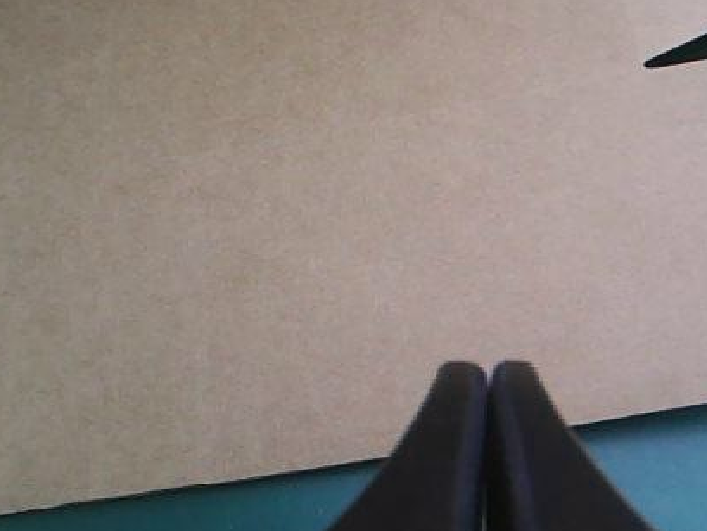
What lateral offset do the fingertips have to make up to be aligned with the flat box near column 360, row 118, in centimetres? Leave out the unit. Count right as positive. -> -4.0
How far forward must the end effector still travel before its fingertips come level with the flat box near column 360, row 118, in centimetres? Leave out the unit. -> 16.8
